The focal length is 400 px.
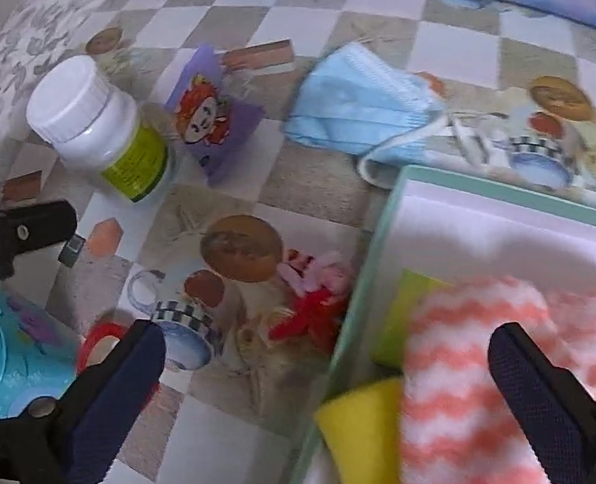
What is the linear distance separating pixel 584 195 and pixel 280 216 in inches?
7.48

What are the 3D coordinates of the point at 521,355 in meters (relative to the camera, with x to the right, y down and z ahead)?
(0.055, 0.030, 0.086)

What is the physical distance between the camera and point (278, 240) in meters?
0.229

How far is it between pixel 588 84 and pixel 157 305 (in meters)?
0.338

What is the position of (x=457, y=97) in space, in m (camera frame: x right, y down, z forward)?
(0.107, -0.095, 0.238)

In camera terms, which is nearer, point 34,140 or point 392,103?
point 392,103

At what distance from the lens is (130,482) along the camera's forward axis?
0.634 feet

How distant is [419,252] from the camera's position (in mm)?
205

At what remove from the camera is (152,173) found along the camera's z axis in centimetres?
23.3

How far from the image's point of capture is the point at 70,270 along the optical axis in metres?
0.252

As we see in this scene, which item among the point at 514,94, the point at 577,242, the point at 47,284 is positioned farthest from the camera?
the point at 47,284

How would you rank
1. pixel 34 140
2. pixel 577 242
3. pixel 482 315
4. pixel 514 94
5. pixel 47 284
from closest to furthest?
1. pixel 482 315
2. pixel 577 242
3. pixel 514 94
4. pixel 47 284
5. pixel 34 140

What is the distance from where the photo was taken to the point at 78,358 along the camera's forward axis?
21.5cm

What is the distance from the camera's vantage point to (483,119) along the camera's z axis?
228mm

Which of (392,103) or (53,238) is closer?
(53,238)

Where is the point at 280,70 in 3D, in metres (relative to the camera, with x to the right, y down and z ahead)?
(-0.014, -0.127, 0.276)

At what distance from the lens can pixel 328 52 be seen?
0.896 feet

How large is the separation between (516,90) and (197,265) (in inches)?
9.52

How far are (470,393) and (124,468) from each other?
0.657ft

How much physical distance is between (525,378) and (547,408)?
1.2 cm

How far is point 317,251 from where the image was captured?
0.222m

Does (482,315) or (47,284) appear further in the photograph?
(47,284)

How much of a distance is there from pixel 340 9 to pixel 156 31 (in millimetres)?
180
